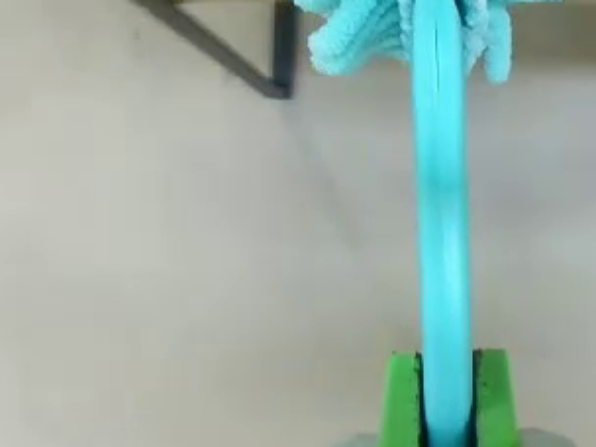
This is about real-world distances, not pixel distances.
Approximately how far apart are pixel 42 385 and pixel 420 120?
0.33m

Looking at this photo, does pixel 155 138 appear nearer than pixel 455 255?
No

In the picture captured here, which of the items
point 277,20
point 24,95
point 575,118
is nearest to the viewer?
point 575,118

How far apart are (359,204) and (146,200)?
115 millimetres

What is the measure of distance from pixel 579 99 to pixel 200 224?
20.5 cm

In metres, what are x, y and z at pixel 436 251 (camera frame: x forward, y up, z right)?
(0.127, -0.005, 0.025)

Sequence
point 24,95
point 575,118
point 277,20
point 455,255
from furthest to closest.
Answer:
1. point 24,95
2. point 277,20
3. point 575,118
4. point 455,255

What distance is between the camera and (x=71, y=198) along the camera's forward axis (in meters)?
0.39

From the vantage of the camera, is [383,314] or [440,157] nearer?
[440,157]

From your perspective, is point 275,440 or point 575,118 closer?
point 575,118

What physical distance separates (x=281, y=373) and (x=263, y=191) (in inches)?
3.70

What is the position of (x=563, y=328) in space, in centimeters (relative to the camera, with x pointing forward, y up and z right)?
(33.1, -5.3, 13.0)

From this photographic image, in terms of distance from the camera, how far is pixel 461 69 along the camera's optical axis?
0.13 meters

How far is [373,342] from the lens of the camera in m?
0.35

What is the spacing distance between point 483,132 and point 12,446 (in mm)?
328

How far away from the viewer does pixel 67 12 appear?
38.6 cm

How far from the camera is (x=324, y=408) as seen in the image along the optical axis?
35.6 cm

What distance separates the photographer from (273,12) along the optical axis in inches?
14.18

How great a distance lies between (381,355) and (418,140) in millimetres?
236

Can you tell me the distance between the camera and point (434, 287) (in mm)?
127

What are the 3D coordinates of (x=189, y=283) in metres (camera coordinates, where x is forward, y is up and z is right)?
(0.370, -0.032, -0.058)

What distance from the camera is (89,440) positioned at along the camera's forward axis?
0.39m

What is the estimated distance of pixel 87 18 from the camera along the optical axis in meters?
0.38
